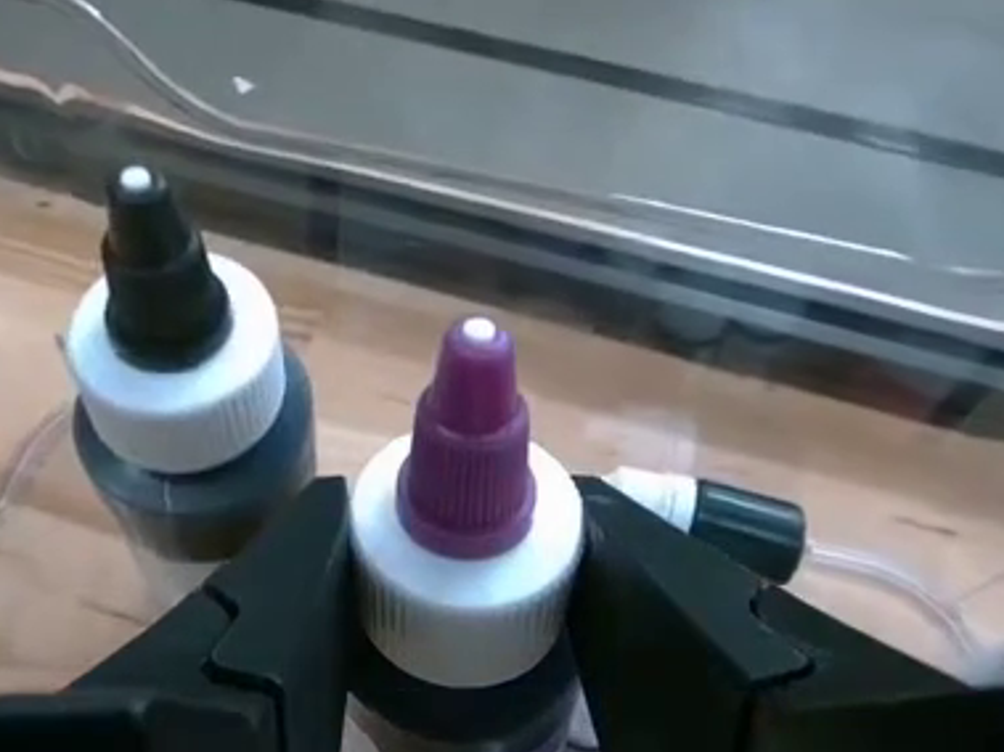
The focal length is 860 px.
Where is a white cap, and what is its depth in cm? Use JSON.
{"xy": [184, 419], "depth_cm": 11.2}
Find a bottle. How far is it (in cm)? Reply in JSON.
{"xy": [464, 496], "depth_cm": 8.6}
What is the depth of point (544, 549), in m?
0.090
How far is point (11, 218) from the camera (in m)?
0.251
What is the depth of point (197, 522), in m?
0.123
